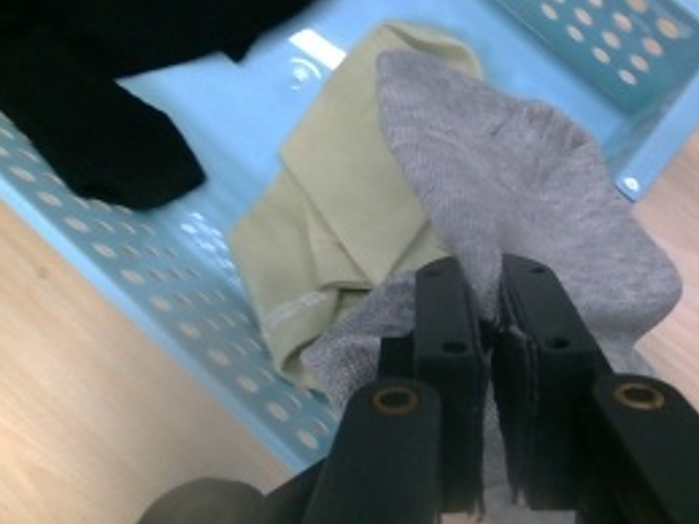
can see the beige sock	Yes
